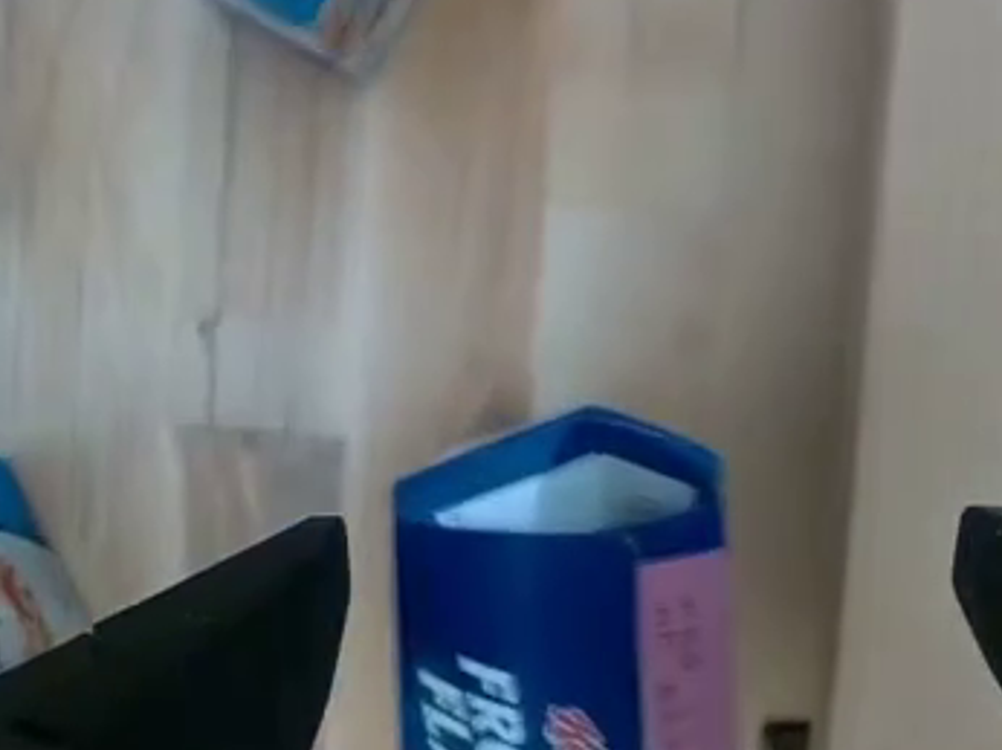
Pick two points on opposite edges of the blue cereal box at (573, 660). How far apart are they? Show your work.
Physical span ≈ 3.6 cm
Opposite edges: (402, 667), (731, 654)
Apparent span = √((731 − 402)² + (667 − 654)²) = 329 px
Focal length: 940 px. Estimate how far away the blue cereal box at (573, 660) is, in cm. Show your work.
Depth = focal length × physical span ÷ apparent span = 940 × 3.6 ÷ 329 = 10.3 cm
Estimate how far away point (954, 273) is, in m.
0.187
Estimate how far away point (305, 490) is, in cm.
22.7
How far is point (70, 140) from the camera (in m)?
0.223
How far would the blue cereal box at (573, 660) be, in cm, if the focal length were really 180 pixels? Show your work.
Depth = focal length × physical span ÷ apparent span = 180 × 3.6 ÷ 329 = 2.0 cm
